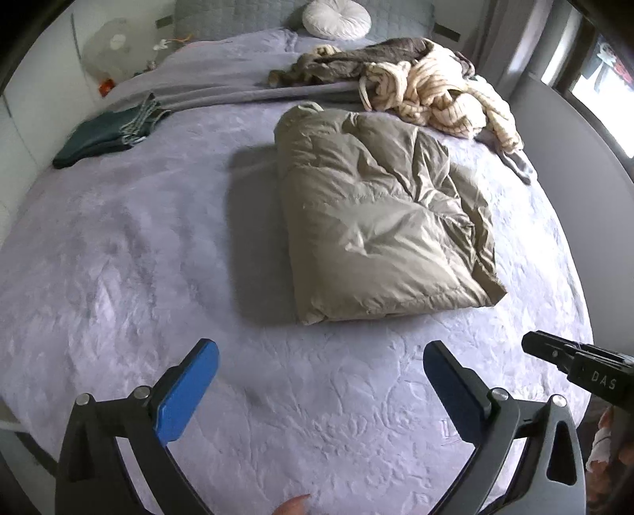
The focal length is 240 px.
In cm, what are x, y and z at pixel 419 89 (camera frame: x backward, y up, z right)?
(-50.0, 49.6, 27.4)

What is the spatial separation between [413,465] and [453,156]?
65.0 centimetres

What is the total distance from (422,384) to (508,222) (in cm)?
41.9

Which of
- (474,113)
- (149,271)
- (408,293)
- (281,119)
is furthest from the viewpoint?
(474,113)

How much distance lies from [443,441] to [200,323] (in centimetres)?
36.6

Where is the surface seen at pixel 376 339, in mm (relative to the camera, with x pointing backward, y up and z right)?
(-299, -90, 72)

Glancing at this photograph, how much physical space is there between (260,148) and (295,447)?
1.672ft

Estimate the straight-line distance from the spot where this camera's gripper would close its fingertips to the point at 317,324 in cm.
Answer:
17.9

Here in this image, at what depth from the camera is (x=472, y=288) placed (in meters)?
0.264

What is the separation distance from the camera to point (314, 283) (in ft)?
0.877

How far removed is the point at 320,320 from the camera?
0.277 meters

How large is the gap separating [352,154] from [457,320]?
281 millimetres

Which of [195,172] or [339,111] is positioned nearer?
[339,111]

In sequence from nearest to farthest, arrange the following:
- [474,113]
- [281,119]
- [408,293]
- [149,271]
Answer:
1. [408,293]
2. [149,271]
3. [281,119]
4. [474,113]

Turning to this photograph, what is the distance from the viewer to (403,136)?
300mm

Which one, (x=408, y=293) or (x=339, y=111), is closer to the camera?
(x=408, y=293)

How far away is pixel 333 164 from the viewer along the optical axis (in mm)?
302

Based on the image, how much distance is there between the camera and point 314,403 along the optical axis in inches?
10.26

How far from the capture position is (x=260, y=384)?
0.267m

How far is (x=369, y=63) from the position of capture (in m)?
0.462

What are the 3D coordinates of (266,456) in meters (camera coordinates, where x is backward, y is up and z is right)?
(-0.224, -0.224, -0.064)

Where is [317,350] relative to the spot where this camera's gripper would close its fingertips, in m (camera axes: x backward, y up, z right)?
(-0.160, -0.066, -0.002)

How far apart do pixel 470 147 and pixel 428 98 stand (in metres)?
0.188

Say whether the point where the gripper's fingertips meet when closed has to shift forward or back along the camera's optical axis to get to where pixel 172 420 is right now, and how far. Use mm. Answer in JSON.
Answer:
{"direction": "back", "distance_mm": 67}

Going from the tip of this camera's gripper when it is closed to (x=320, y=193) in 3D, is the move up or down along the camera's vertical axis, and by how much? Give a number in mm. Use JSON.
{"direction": "up", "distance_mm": 127}

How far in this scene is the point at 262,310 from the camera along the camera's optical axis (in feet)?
1.021
